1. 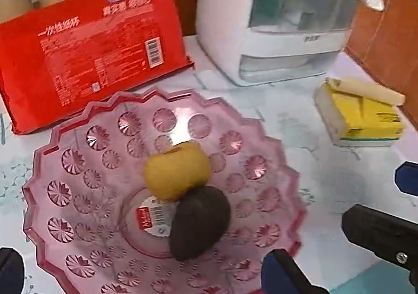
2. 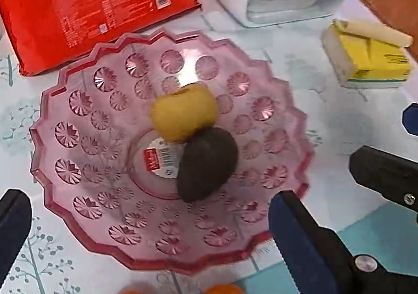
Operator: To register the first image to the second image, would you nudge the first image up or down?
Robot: up
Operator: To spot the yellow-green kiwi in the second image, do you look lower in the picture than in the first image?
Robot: no
